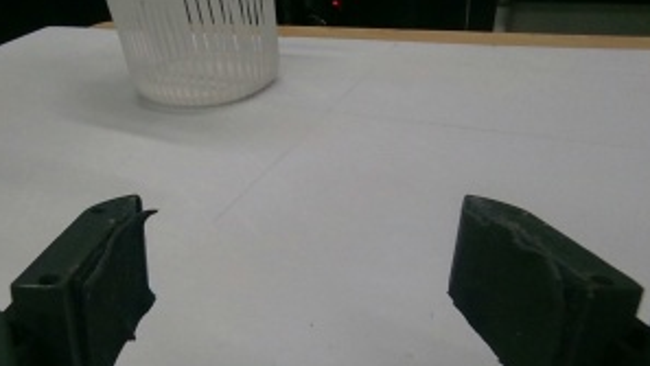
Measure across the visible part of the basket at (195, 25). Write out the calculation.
Physical size: about 11.5 cm
Edges: (120, 35), (274, 21)
Apparent size = sqrt((274 - 120)^2 + (35 - 21)^2) = 155 px
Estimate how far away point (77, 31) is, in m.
0.62
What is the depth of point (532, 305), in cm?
7.8
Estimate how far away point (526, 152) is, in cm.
25.6
